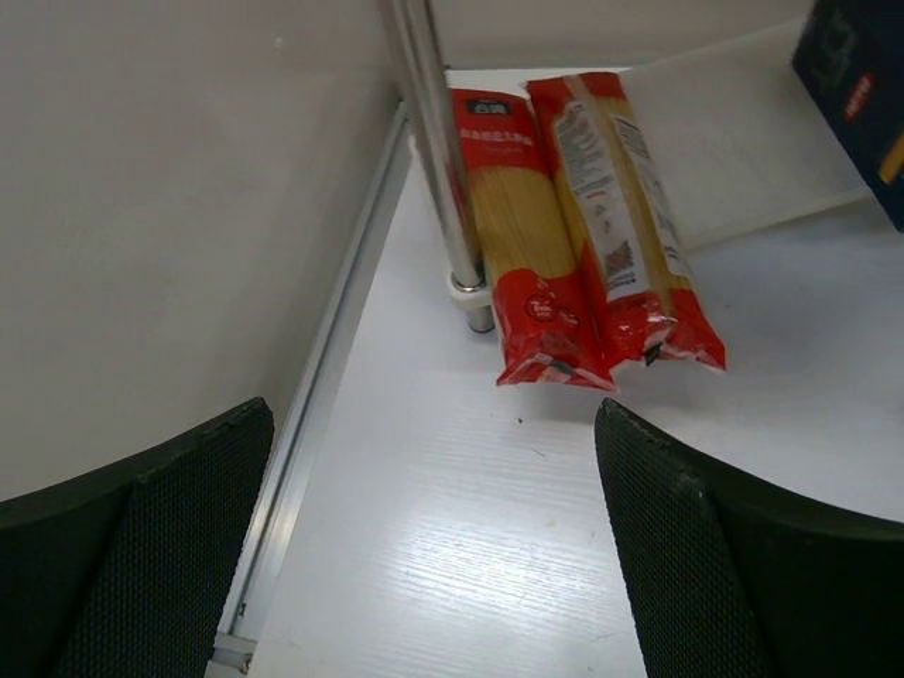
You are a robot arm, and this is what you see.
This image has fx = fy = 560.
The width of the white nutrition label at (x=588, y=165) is 0.031 m.
